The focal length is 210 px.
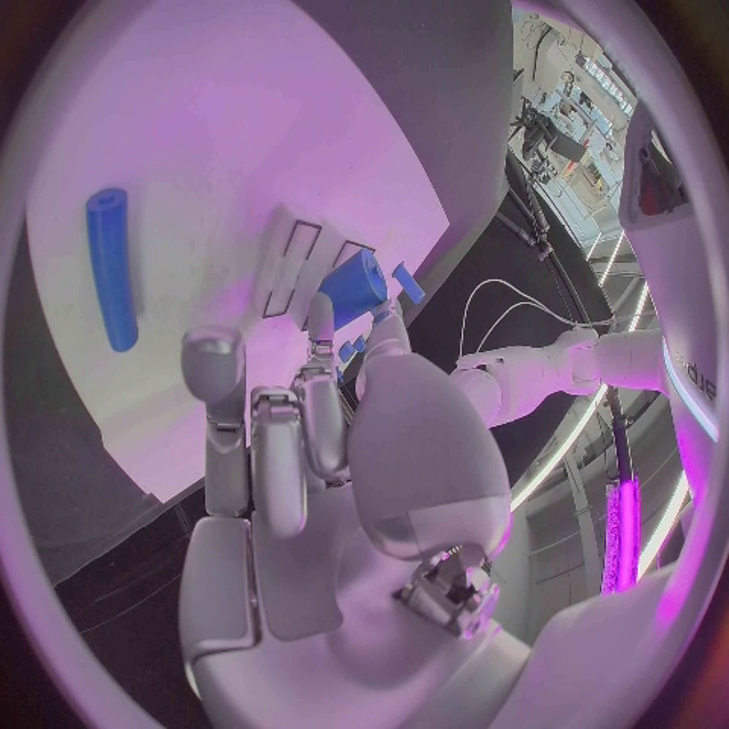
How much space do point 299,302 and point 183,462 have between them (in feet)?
0.70

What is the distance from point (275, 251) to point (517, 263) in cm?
77.8

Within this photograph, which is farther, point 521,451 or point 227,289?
point 521,451

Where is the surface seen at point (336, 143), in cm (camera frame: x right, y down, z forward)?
(-1.1, -9.0, 8.1)

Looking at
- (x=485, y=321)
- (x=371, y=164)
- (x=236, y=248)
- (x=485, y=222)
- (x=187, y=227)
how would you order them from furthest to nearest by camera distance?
(x=485, y=321) > (x=485, y=222) > (x=371, y=164) > (x=236, y=248) > (x=187, y=227)

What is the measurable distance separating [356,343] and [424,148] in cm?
23.5

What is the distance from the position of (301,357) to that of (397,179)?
174mm

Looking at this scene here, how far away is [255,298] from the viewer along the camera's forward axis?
117 millimetres

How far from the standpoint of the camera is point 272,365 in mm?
196

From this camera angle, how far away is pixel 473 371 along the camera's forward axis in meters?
0.33

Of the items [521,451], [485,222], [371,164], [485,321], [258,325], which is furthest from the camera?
[521,451]

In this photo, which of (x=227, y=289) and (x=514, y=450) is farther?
(x=514, y=450)

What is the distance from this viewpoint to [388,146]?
10.2 centimetres

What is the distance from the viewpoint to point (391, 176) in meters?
0.12

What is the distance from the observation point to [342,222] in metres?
0.13

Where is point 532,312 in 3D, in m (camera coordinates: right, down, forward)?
(0.627, -0.150, 0.568)

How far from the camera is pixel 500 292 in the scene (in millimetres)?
600

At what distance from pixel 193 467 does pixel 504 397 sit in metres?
0.51

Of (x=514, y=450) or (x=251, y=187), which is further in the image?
(x=514, y=450)

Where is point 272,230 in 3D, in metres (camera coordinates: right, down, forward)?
(-0.044, -0.056, 0.092)

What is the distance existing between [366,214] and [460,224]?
296 millimetres

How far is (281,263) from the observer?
0.10m

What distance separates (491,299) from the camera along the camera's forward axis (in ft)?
2.04
